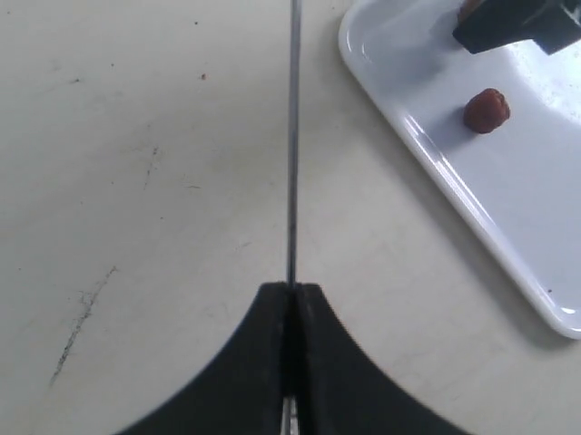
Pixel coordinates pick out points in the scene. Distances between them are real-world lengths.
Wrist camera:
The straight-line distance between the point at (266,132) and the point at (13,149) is 5.6 inches.
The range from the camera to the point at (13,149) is 9.8 inches.
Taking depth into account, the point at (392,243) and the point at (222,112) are 5.2 inches apart.
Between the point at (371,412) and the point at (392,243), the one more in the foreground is the point at (371,412).
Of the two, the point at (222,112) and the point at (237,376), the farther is the point at (222,112).
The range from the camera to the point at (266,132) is 10.9 inches.
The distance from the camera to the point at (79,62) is 10.4 inches.
